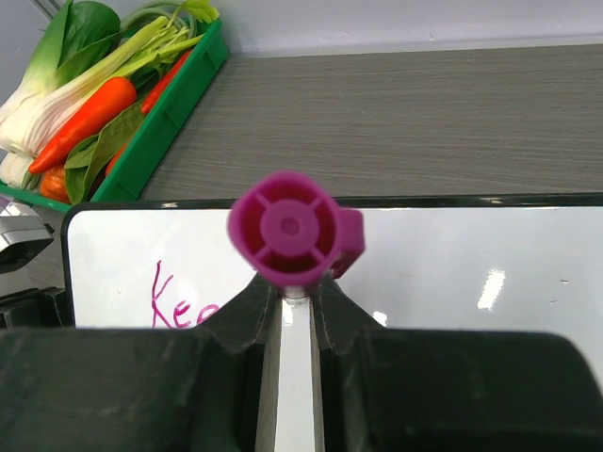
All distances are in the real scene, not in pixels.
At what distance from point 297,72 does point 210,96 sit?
0.140m

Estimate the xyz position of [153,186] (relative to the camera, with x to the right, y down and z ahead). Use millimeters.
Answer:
(-209, -54, 513)

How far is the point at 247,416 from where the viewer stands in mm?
63

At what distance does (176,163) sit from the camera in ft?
1.707

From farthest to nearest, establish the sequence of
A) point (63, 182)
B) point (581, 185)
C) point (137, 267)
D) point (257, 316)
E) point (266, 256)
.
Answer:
point (63, 182) → point (581, 185) → point (137, 267) → point (257, 316) → point (266, 256)

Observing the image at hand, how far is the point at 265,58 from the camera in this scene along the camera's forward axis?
0.573m

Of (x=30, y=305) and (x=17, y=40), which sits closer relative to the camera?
(x=30, y=305)

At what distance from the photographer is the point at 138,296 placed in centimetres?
24.2

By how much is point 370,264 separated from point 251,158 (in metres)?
0.331

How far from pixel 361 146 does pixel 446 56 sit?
0.549 feet

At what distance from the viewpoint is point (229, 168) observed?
0.486m

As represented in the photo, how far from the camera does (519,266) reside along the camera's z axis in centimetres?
16.1

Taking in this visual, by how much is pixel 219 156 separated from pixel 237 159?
0.103 feet

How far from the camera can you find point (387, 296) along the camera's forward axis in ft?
0.605

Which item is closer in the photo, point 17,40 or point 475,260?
point 475,260

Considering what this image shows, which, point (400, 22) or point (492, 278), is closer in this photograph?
point (492, 278)

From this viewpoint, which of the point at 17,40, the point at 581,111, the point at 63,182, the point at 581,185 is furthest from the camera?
the point at 17,40

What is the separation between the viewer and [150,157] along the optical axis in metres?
0.505

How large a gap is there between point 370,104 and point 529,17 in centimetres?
21.9

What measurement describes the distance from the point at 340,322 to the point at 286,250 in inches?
1.22

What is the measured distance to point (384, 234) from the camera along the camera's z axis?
0.594 feet

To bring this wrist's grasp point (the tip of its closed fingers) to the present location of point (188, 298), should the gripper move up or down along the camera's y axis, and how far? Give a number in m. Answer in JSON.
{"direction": "down", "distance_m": 0.027}

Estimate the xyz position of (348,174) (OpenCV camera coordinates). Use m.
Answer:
(0.052, -0.059, 0.425)

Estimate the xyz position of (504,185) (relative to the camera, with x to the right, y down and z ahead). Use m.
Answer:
(0.200, -0.039, 0.363)

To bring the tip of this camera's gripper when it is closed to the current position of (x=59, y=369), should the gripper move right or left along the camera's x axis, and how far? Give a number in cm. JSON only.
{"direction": "left", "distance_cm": 1.8}

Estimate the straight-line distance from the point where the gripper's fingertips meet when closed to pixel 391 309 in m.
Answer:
0.063

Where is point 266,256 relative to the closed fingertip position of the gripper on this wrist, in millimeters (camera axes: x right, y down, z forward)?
(-3, -13, -87)
